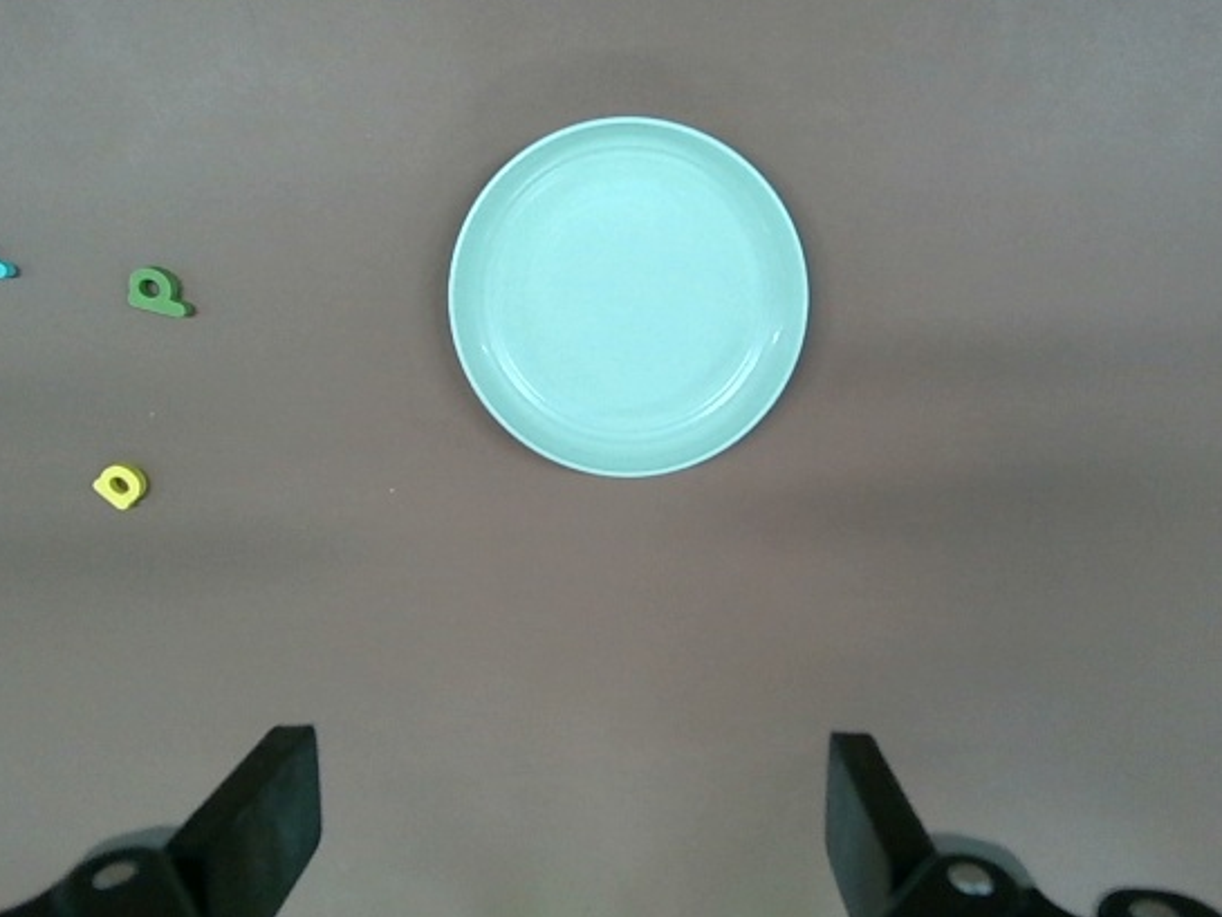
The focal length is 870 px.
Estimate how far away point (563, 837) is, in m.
0.605
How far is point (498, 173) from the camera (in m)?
0.455
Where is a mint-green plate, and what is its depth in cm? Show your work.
Location: (628, 274)
Opposite edges: (627, 117), (627, 476)
Size in the image = 476 - 117 = 359 px
Physical size: about 19.8 cm
Depth = focal length * physical size / size in the image = 870 * 19.8 / 359 = 48.0 cm
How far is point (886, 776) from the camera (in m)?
0.130
